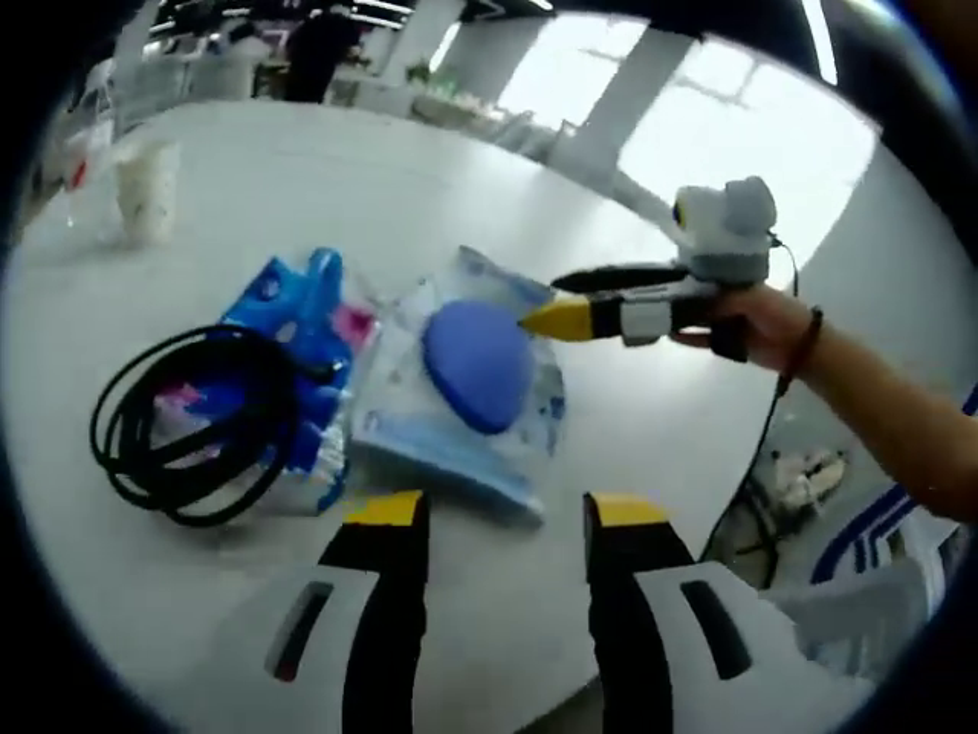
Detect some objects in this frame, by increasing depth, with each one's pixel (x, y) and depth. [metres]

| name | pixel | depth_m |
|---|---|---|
| blue plastic package | [306, 311] | 0.147 |
| blue plastic package | [503, 461] | 0.162 |
| blue oval object | [476, 354] | 0.202 |

